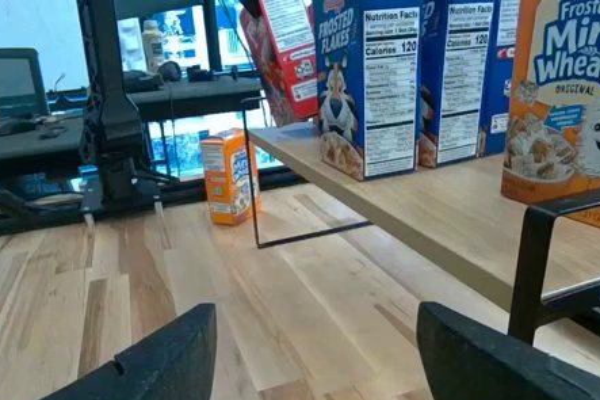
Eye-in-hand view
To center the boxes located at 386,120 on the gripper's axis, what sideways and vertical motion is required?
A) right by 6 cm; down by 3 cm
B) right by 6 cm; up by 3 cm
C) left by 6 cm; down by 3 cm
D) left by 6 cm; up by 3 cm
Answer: B
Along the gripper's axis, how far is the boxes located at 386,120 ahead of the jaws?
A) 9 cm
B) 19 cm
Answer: B
